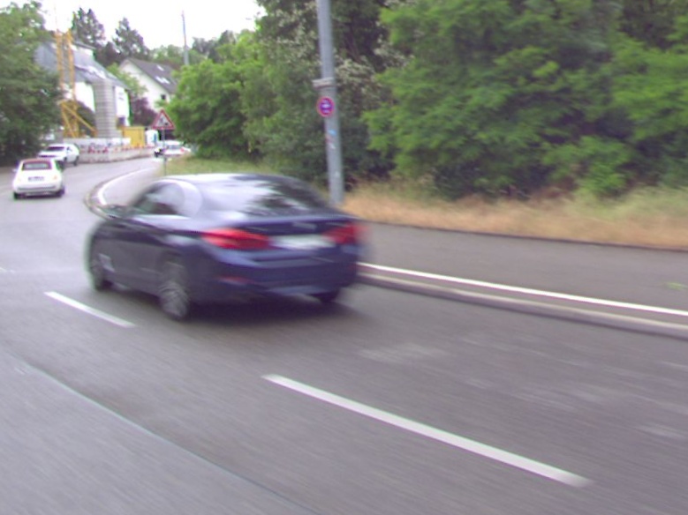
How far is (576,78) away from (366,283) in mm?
11770

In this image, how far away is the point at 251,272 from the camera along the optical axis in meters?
7.83

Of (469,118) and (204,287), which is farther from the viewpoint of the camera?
(469,118)

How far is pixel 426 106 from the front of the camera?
67.5 ft

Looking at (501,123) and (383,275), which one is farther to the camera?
(501,123)

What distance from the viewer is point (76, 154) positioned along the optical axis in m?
76.8

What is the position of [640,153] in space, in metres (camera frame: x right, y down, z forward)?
(6.82, -2.30, 19.47)

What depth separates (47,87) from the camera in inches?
2816

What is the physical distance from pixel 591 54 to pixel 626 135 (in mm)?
3427

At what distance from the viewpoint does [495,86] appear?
63.2ft

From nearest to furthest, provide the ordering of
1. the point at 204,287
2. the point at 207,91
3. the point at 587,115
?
the point at 204,287 < the point at 587,115 < the point at 207,91

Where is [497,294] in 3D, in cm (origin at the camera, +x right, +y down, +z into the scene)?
(174, 43, 989)

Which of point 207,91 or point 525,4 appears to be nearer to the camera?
point 525,4

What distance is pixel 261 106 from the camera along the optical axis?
37173 millimetres

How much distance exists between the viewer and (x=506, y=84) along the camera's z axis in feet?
62.8

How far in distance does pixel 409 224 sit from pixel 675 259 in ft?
14.0

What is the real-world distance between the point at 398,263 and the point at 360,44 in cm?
2992

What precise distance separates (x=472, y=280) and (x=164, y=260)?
3.59 m

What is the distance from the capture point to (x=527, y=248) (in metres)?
12.7

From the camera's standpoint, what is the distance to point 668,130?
18.0 m

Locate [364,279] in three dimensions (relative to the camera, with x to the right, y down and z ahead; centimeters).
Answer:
(20, 19, 800)

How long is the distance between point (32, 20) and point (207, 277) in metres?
66.8

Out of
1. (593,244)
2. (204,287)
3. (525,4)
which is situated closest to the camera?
(204,287)
